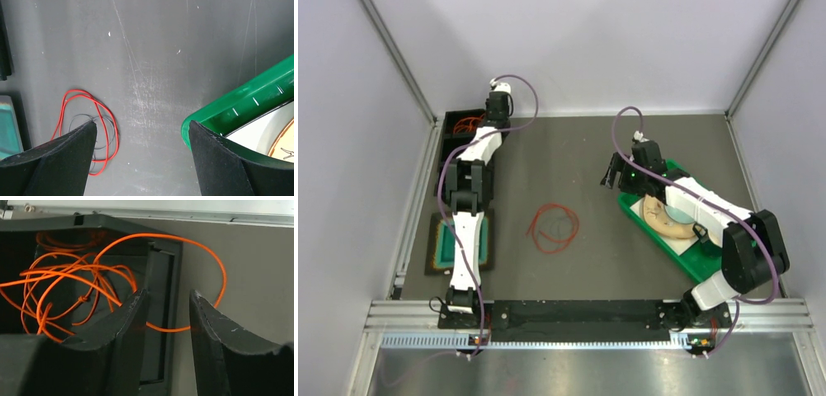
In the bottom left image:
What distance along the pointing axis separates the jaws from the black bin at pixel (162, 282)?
Around 21 millimeters forward.

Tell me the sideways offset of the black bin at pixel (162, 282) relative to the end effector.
Should be 3 millimeters to the left.

